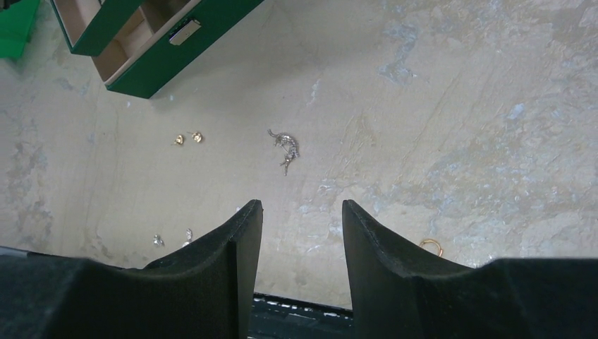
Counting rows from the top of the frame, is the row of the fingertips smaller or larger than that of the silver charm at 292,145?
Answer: The row number is larger for the fingertips.
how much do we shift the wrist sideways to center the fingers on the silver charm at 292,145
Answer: Approximately 1.2 centimeters to the left.
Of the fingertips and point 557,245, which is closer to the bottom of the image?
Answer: Point 557,245 is closer to the bottom edge than the fingertips.
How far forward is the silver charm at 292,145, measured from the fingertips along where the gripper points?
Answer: It's 15.3 centimeters.
